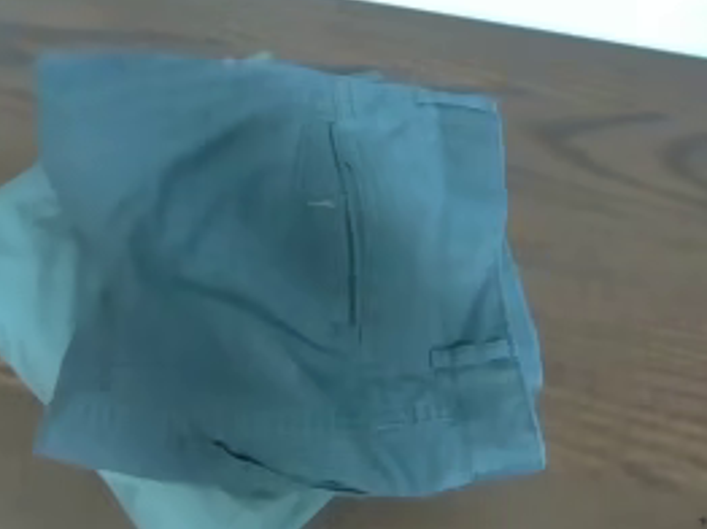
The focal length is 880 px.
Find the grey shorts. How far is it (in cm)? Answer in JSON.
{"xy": [300, 352], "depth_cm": 43.1}
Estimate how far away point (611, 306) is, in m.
0.572
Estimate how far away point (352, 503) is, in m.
0.495
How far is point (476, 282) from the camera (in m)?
0.490
